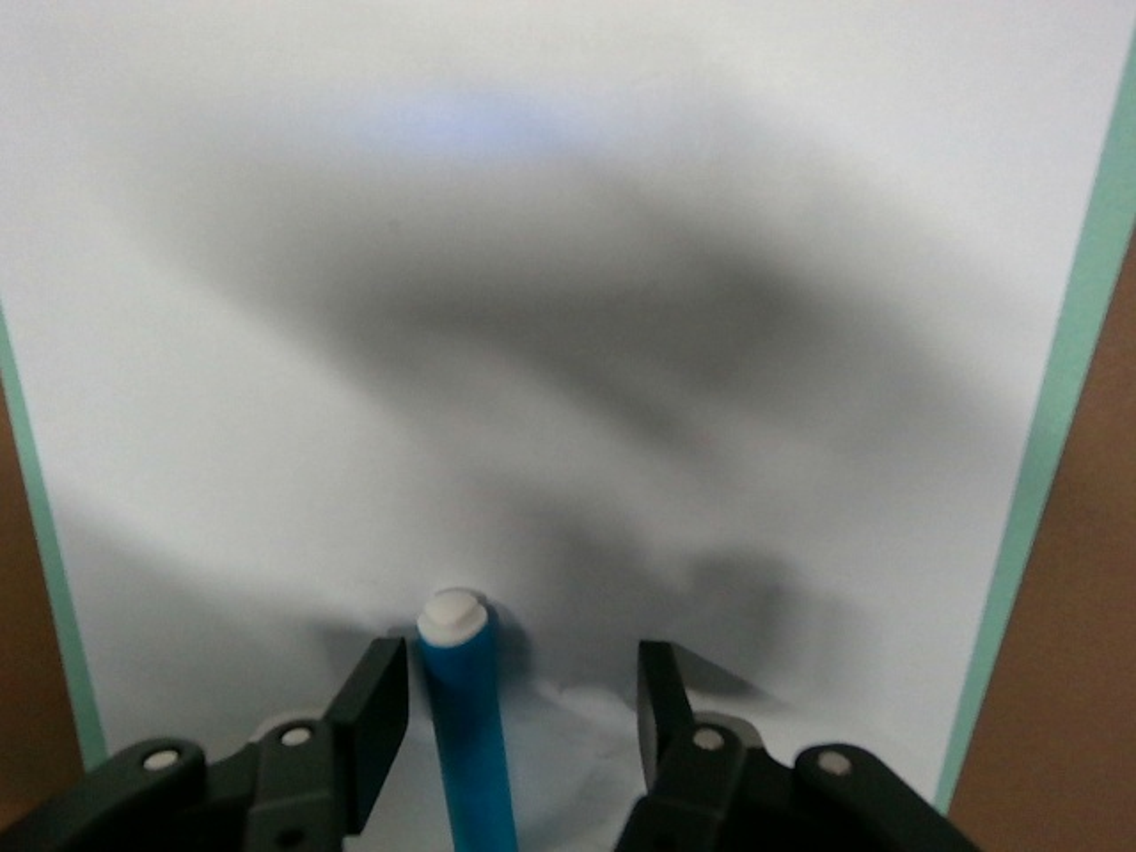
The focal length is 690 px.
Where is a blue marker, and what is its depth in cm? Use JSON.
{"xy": [455, 629], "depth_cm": 14.8}
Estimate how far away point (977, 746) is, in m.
0.160
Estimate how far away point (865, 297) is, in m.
0.129
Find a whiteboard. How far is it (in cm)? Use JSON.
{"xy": [632, 320], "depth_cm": 13.4}
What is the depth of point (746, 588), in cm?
15.0
